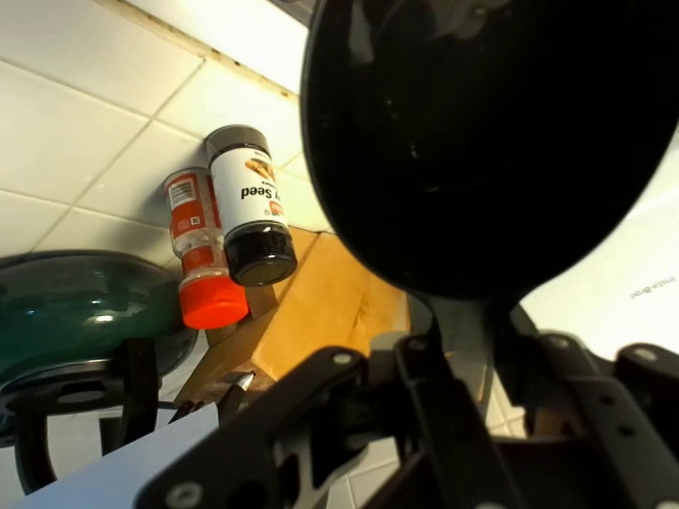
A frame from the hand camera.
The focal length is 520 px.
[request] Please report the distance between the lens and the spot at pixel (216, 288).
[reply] The spot at pixel (216, 288) sits about 356 mm away.
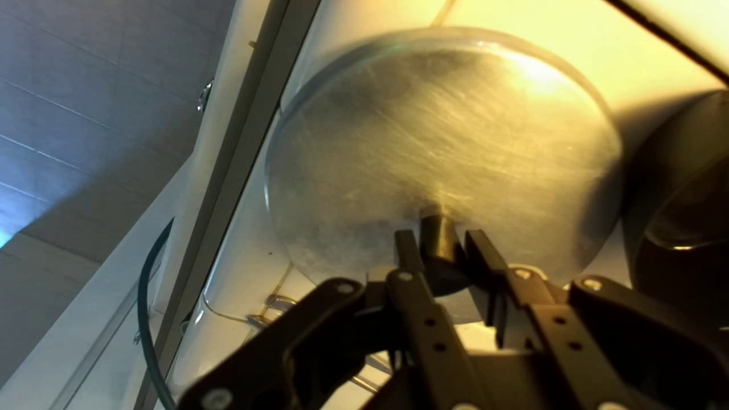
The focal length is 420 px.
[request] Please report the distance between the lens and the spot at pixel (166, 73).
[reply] The spot at pixel (166, 73) sits about 1209 mm away.
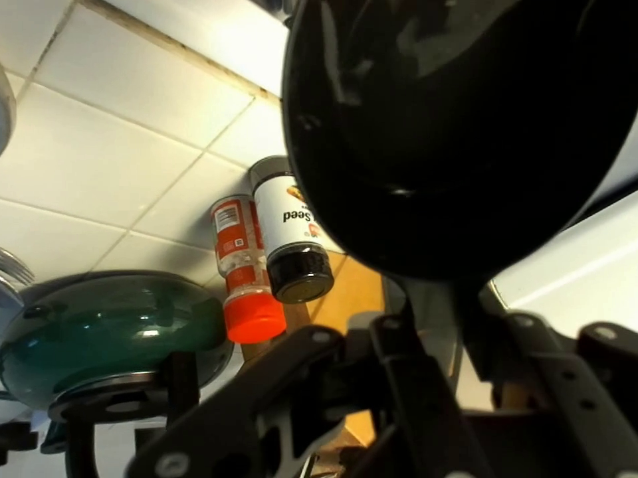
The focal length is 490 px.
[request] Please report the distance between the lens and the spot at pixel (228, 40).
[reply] The spot at pixel (228, 40) sits about 295 mm away.
